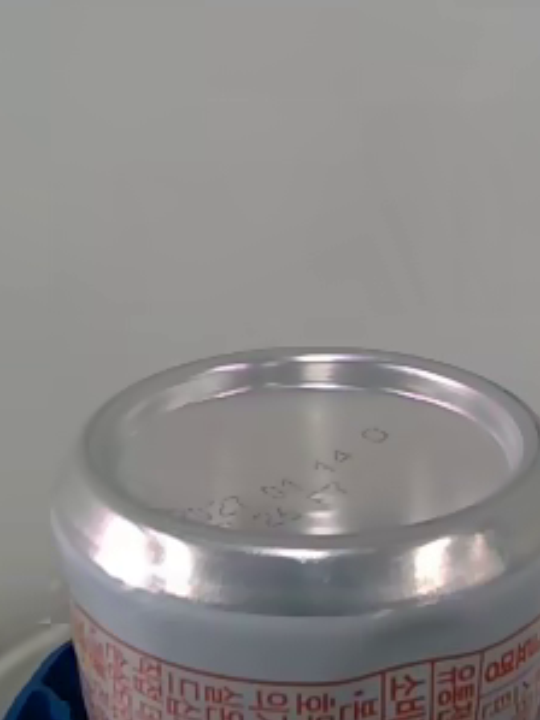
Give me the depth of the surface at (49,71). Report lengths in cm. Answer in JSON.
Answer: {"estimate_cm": 28.4}
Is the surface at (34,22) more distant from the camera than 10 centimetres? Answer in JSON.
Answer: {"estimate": true}
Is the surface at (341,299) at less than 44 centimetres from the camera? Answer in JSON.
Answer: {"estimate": true}
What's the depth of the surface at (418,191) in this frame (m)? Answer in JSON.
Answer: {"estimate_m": 0.290}
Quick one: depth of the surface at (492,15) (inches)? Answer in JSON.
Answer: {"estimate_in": 10.3}
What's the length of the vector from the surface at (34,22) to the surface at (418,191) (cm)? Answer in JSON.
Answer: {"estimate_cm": 12.5}
